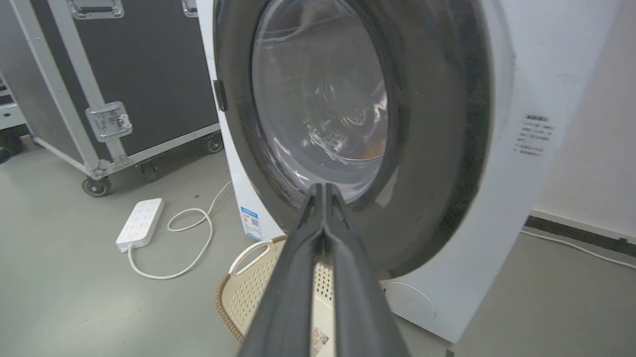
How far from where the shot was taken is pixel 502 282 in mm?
638

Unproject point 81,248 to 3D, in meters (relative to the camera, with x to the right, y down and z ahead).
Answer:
(-0.788, 0.233, 0.786)

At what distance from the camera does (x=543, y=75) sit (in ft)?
0.80

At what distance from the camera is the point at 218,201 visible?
0.99 meters

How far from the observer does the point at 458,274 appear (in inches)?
16.02

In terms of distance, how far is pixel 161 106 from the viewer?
1.03 meters

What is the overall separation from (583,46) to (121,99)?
3.996 ft

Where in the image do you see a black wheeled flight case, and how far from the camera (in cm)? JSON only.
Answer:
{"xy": [148, 73], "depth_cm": 95.7}

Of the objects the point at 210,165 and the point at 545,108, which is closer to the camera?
the point at 545,108

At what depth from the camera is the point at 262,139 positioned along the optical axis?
1.668 feet

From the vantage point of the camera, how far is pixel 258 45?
1.396 ft

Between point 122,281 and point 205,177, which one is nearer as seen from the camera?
point 122,281

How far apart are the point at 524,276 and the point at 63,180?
195.7cm

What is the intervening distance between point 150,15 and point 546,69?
121.4 cm

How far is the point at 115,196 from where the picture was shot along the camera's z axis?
3.448 ft

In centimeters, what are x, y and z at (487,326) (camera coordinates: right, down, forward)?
(38.6, 33.8, 54.3)

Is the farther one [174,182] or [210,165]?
[210,165]

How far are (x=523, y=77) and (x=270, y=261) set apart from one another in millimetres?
563
